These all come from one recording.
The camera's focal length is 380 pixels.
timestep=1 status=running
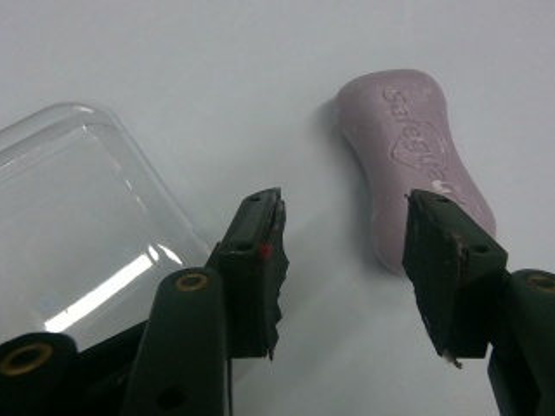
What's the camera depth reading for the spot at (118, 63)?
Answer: Approx. 203 millimetres.
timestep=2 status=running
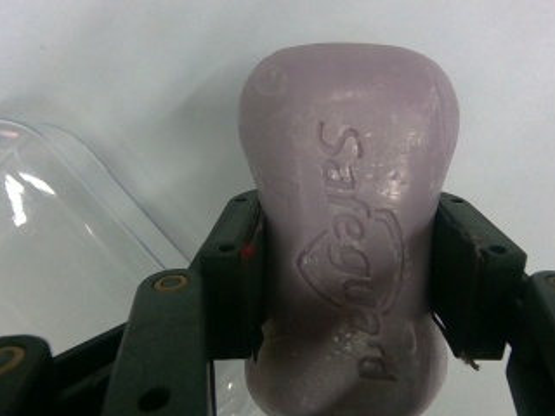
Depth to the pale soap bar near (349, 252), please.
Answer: Approx. 73 millimetres.
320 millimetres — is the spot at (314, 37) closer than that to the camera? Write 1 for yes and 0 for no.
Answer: 1
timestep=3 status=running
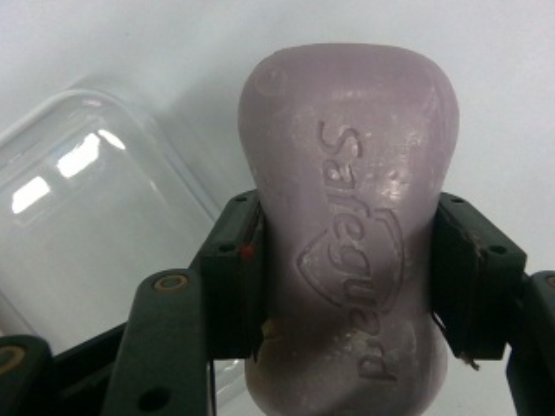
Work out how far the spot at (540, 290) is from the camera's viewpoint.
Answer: Approx. 60 millimetres.
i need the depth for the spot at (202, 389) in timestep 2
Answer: Approx. 48 millimetres.
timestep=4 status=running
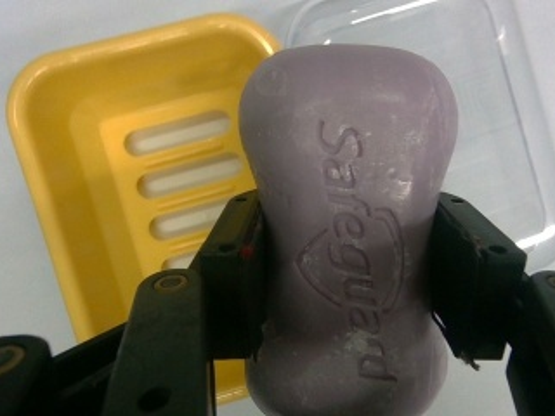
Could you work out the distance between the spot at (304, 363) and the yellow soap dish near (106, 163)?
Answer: Approx. 111 millimetres.
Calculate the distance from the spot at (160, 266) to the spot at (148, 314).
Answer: Approx. 95 millimetres.
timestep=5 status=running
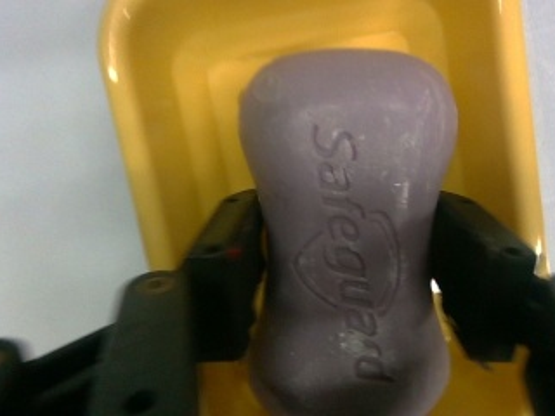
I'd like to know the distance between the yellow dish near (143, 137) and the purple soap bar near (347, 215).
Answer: Approx. 47 millimetres.
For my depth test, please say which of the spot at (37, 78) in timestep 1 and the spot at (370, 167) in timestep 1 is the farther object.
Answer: The spot at (37, 78) in timestep 1.
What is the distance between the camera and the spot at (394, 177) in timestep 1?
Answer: Approx. 144 millimetres.
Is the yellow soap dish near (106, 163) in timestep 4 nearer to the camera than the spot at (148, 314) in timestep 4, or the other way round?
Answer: The spot at (148, 314) in timestep 4.
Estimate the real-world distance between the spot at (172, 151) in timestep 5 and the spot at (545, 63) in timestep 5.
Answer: Approx. 114 millimetres.
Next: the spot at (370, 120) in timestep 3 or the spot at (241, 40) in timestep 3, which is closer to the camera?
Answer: The spot at (370, 120) in timestep 3.
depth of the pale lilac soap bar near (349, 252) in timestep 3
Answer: Approx. 73 millimetres.
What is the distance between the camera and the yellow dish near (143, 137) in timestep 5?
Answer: Approx. 83 millimetres.
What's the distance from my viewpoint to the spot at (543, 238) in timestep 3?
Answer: Approx. 159 millimetres.
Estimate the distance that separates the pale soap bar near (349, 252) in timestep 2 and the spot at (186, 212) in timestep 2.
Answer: Approx. 87 millimetres.
